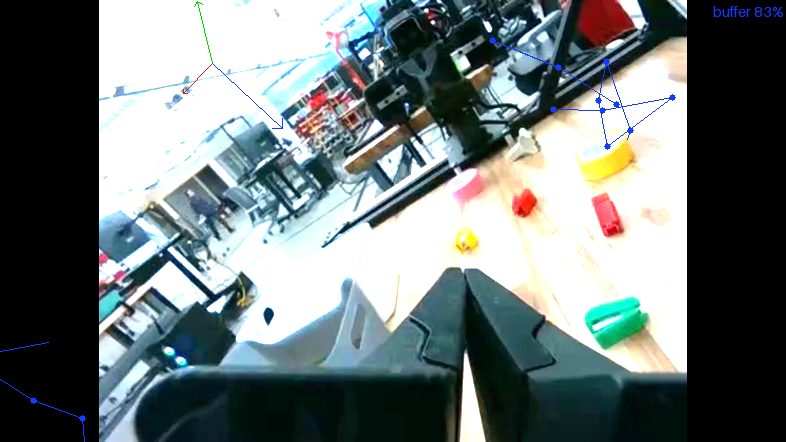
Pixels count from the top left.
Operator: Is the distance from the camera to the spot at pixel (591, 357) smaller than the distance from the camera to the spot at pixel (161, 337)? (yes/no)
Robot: Yes
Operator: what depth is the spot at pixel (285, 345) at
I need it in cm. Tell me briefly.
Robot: Looks like 49.5 cm.
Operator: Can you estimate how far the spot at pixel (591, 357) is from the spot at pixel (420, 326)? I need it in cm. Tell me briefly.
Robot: Close to 2.9 cm.
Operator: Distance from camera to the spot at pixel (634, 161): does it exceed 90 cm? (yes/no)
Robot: No
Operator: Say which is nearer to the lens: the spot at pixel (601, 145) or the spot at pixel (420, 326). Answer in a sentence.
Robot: The spot at pixel (420, 326) is the nearer one.
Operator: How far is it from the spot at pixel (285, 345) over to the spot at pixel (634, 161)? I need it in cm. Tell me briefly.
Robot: Roughly 46.0 cm.
